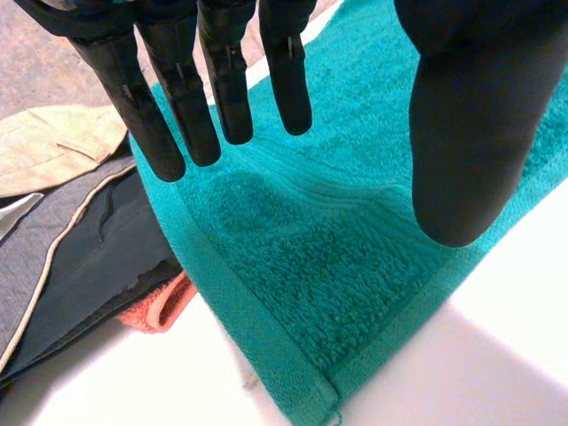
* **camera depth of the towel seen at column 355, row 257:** 174 mm
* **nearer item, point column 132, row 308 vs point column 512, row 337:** Point column 512, row 337
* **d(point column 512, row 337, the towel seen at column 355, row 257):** 71 mm
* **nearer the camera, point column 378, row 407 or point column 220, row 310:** Point column 378, row 407
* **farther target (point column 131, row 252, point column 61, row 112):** Point column 61, row 112
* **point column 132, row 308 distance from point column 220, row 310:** 53 mm
